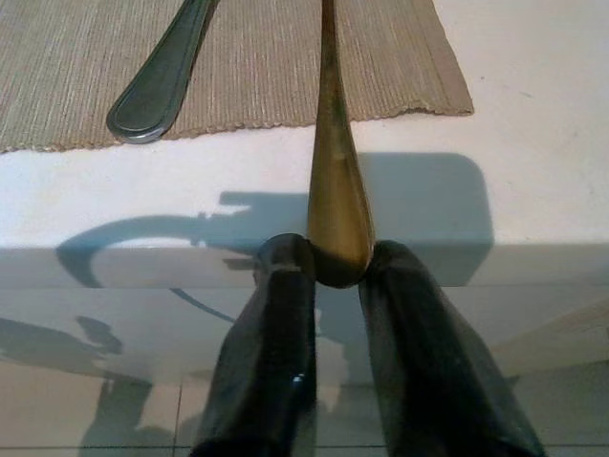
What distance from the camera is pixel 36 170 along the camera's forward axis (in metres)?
0.117

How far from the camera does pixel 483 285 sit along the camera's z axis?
5.12 inches

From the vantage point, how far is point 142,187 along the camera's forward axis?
113 millimetres

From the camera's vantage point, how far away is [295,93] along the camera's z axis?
0.124m

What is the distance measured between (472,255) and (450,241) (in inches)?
0.45

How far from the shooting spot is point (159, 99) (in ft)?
0.405

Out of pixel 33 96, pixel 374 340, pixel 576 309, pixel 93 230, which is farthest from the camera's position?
pixel 576 309

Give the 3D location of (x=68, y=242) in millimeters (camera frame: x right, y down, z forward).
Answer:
(-66, 4, 107)

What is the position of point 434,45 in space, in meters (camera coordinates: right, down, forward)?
(0.045, -0.063, 0.132)

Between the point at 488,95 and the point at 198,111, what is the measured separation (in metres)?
0.094

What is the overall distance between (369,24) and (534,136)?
0.068 meters

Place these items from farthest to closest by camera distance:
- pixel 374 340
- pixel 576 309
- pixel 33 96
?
pixel 576 309
pixel 33 96
pixel 374 340

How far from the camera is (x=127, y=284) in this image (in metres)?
0.132

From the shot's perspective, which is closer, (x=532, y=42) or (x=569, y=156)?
(x=569, y=156)

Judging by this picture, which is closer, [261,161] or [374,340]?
[374,340]

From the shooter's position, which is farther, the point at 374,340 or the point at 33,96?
the point at 33,96

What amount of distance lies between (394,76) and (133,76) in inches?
3.49

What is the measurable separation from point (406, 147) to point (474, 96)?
3.2 cm

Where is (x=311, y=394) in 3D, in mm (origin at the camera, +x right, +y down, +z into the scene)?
(1, 26, 60)

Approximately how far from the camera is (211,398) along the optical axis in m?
0.061

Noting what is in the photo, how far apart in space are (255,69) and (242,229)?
0.195 feet

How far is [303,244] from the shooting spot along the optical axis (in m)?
0.103

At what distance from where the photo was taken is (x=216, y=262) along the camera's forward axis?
4.48 inches
